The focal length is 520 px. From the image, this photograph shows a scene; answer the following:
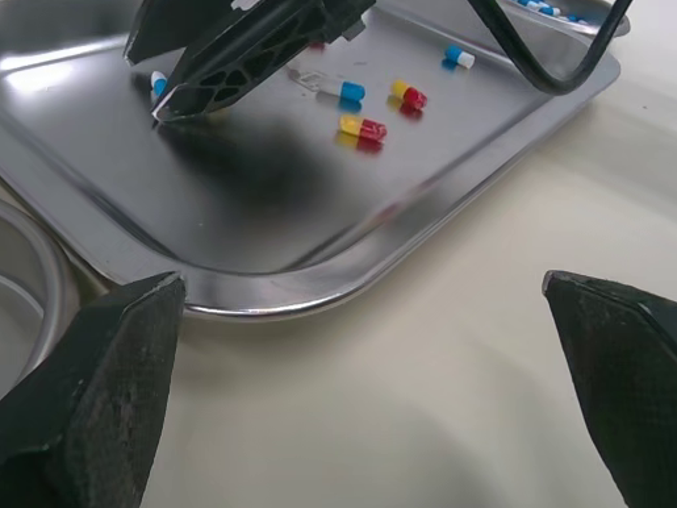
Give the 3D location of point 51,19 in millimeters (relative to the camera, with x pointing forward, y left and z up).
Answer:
(222, 128, 105)

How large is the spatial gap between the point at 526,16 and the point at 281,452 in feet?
1.010

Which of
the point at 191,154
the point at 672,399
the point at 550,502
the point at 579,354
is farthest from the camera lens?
the point at 191,154

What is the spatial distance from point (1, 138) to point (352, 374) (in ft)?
0.379

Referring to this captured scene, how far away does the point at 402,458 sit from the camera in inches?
4.50

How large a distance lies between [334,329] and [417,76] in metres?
0.186

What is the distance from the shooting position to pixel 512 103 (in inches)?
10.58

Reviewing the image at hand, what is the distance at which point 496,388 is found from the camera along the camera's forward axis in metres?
0.133

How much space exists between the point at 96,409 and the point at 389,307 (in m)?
0.096

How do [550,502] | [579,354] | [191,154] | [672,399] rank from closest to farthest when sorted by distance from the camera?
1. [672,399]
2. [579,354]
3. [550,502]
4. [191,154]

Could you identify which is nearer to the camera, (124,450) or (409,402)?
(124,450)

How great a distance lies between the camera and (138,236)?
0.151m

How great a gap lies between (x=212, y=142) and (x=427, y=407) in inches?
4.92

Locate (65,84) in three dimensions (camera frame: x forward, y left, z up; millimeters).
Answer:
(207, 113, 70)

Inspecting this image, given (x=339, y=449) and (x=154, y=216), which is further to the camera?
(x=154, y=216)

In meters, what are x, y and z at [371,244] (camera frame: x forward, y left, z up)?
(0.132, -0.008, 0.003)

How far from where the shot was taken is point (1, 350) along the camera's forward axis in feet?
0.366

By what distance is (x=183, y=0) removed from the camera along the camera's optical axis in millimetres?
209

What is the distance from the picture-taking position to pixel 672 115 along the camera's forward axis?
0.976 ft

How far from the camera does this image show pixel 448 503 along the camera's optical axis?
0.109 m

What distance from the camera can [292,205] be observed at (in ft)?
0.575

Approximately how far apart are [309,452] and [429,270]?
0.071 metres

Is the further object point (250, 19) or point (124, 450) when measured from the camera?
point (250, 19)
